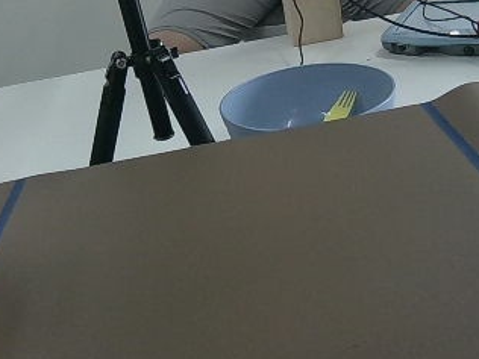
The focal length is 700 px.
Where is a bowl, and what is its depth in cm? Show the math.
Pixel: (285, 99)
Edges: (219, 110), (393, 80)
Apparent size = √((393 - 219)² + (110 - 80)²) = 177 px
True size ≈ 19.6 cm
Depth = focal length · true size / apparent size = 700 · 19.6 / 177 = 77.5 cm
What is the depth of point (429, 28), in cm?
113.3
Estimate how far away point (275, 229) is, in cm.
52.1
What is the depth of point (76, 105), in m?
1.152
